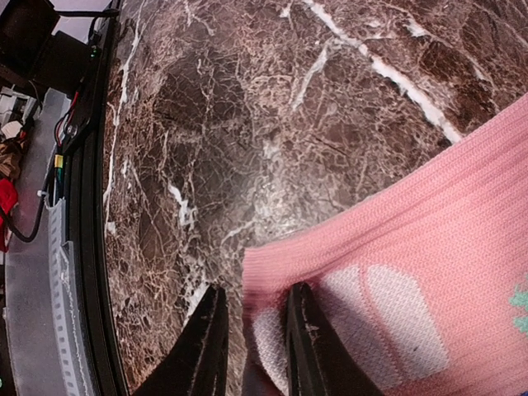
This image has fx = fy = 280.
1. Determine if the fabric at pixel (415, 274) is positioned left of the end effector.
No
